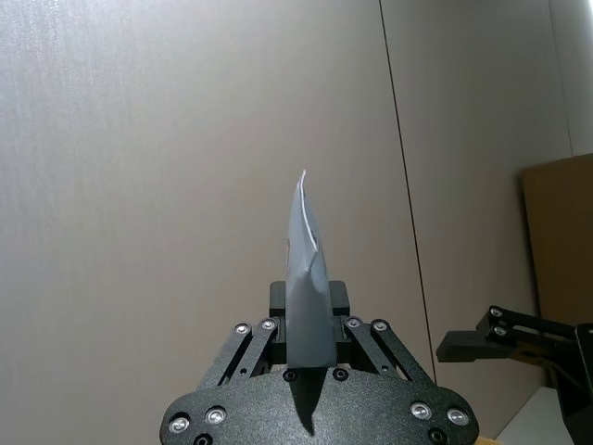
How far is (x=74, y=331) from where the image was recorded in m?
0.276

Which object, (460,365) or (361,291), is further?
(460,365)

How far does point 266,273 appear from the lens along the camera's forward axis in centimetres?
39.4

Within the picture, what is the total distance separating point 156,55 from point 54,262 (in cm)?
20.4

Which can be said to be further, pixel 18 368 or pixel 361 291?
pixel 361 291

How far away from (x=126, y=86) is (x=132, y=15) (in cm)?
6.9

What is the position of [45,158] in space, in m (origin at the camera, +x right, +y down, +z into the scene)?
(-0.189, -0.050, 0.274)

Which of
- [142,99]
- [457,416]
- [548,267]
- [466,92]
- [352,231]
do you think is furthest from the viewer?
[548,267]

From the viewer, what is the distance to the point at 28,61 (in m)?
0.272

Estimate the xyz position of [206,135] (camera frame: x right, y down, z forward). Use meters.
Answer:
(-0.089, -0.088, 0.363)

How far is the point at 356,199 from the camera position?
497 mm

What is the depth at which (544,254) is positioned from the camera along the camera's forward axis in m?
0.816

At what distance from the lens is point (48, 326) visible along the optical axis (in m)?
0.266

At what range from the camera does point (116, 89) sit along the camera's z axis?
1.022ft

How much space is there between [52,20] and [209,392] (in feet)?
1.029

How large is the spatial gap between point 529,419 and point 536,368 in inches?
5.87

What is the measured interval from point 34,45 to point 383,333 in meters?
0.322

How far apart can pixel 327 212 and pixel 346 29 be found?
10.81 inches

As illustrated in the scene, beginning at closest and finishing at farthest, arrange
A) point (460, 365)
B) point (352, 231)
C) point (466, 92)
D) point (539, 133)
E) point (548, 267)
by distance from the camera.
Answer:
1. point (352, 231)
2. point (460, 365)
3. point (466, 92)
4. point (548, 267)
5. point (539, 133)

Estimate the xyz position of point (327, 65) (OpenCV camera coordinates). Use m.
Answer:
(0.043, -0.213, 0.486)

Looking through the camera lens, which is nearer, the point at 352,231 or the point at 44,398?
the point at 44,398

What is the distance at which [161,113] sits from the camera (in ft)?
1.102

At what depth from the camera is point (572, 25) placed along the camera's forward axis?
127.2 centimetres
